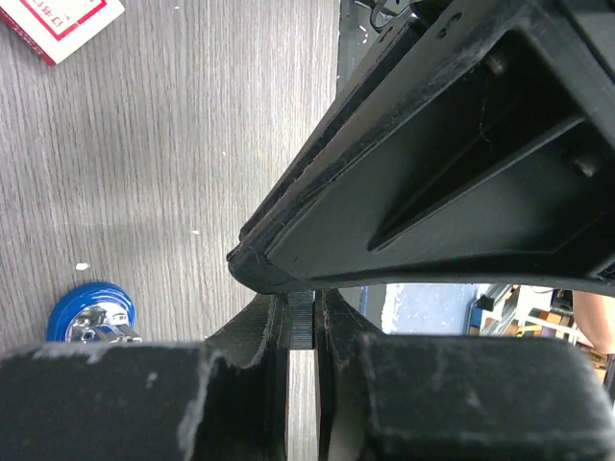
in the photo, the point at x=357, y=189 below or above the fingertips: above
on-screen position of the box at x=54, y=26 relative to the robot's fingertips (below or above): above
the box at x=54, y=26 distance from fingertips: 131 mm
